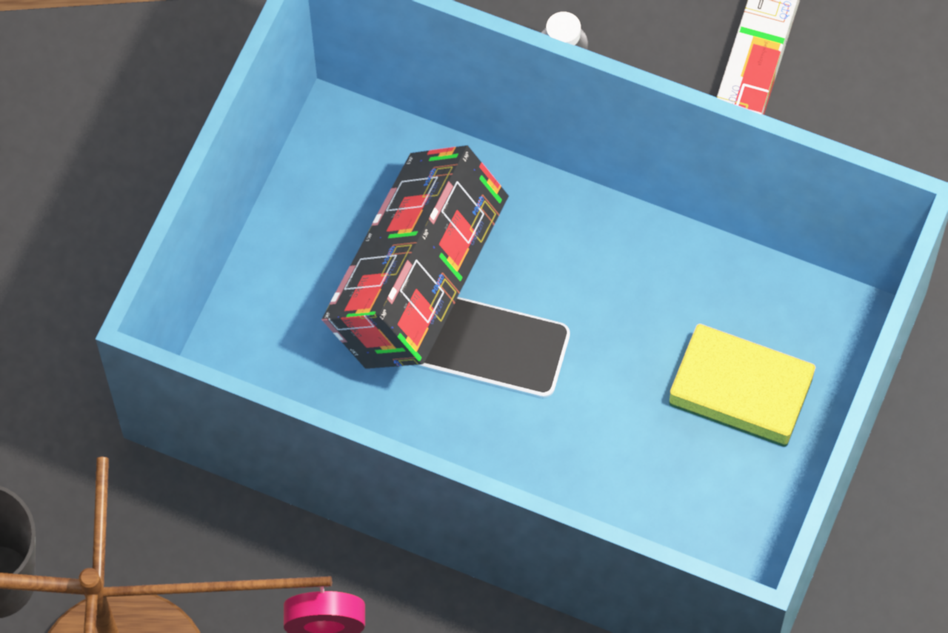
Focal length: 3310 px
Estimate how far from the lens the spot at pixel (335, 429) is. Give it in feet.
8.7 feet.
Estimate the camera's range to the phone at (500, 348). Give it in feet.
9.6 feet.
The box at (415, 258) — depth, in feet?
9.3 feet.
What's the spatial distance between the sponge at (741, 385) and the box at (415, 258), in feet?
1.0 feet.
